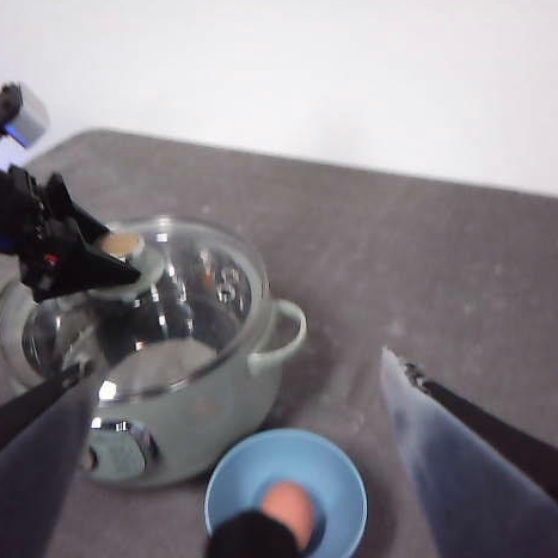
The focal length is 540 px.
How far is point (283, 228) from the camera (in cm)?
76.9
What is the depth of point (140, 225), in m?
0.550
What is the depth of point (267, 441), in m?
0.446
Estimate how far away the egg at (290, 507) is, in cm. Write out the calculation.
Actual size ≈ 4.4 cm
Endpoints: (270, 487), (312, 529)
Size in the image = √((312 - 270)² + (529 - 487)²) = 59 px
Distance = focal length × actual size / size in the image = 540 × 4.4 / 59 = 40.3 cm
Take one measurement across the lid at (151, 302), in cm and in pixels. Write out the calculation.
Actual size ≈ 22.9 cm
Endpoints: (14, 379), (250, 248)
Size in the image = √((250 - 14)² + (379 - 248)²) = 270 px
